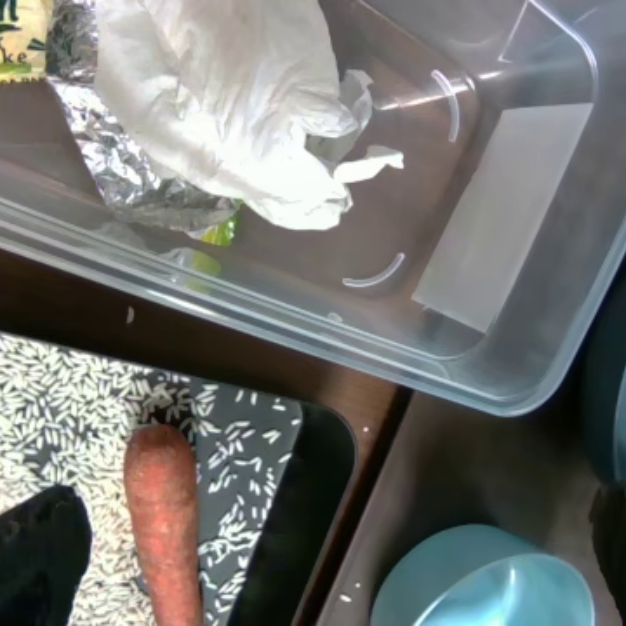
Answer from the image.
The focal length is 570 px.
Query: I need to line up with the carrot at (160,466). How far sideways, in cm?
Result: Left: 6.5 cm
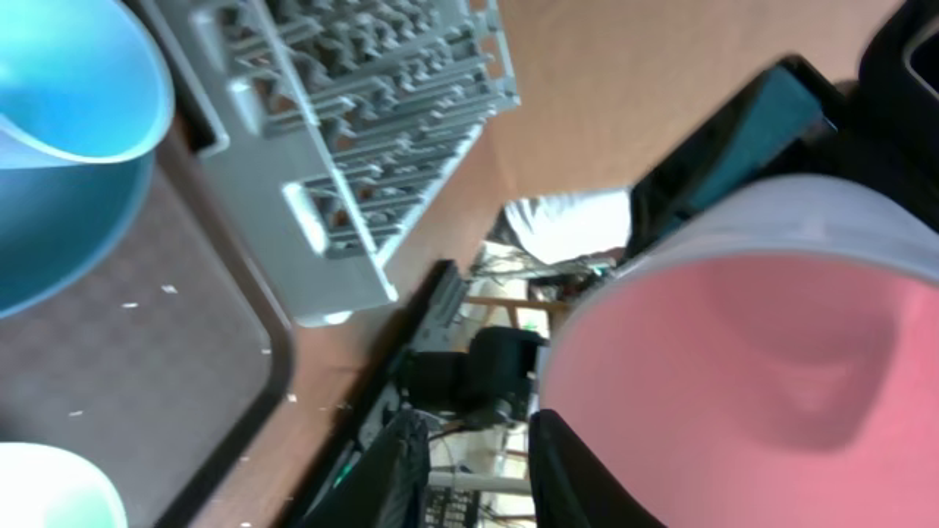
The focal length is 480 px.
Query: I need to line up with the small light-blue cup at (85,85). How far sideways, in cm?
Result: Left: 17.9 cm
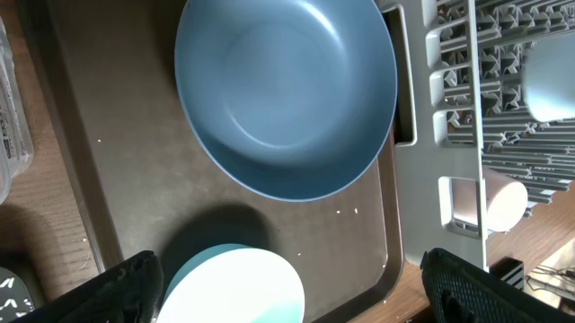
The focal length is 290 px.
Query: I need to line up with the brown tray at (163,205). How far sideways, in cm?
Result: Left: 10.1 cm
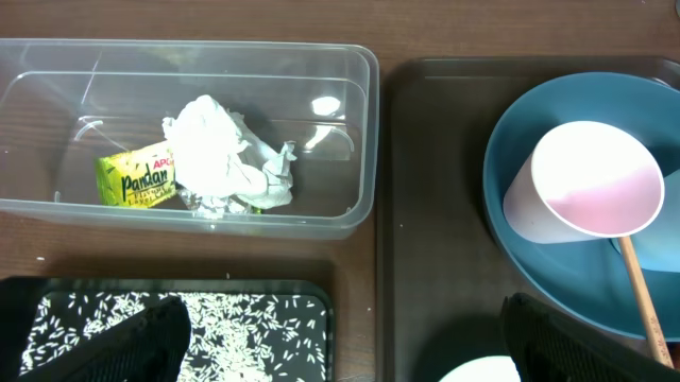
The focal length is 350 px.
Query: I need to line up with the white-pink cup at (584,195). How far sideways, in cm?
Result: Right: 18.5 cm
